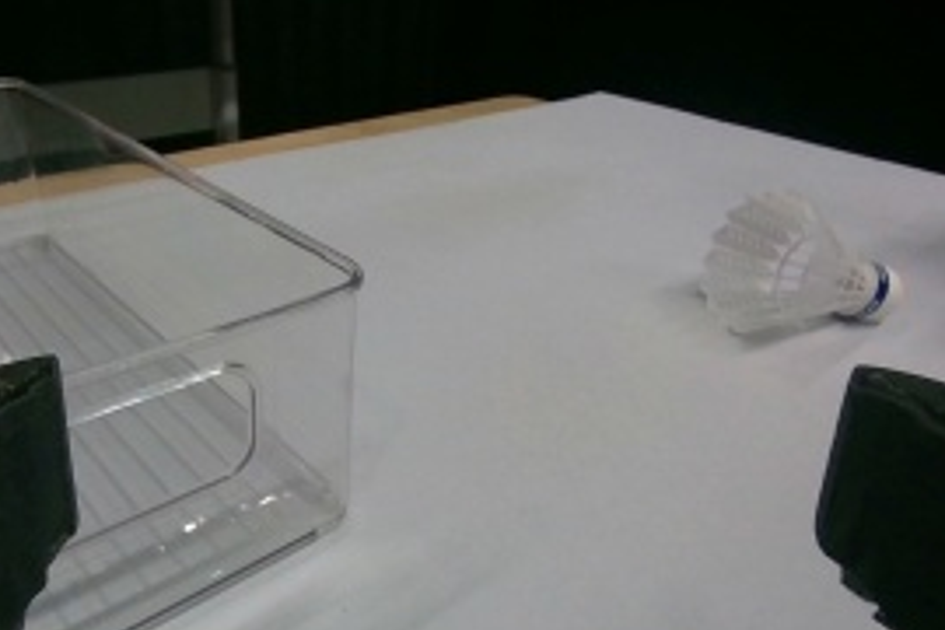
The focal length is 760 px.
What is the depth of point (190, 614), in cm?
19.0
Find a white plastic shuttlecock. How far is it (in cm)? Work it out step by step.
Pixel: (785, 278)
Edges: (794, 199), (804, 321)
Size in pixels = sqrt((804 - 794)^2 + (321 - 199)^2) = 122 px
Actual size: about 5.2 cm
Depth = focal length * actual size / size in pixels = 760 * 5.2 / 122 = 32.4 cm
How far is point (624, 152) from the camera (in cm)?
55.5
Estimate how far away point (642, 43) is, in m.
1.110
